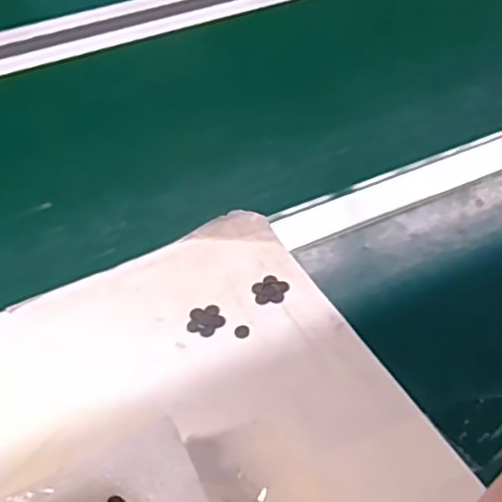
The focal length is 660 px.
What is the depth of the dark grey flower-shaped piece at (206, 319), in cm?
46.6
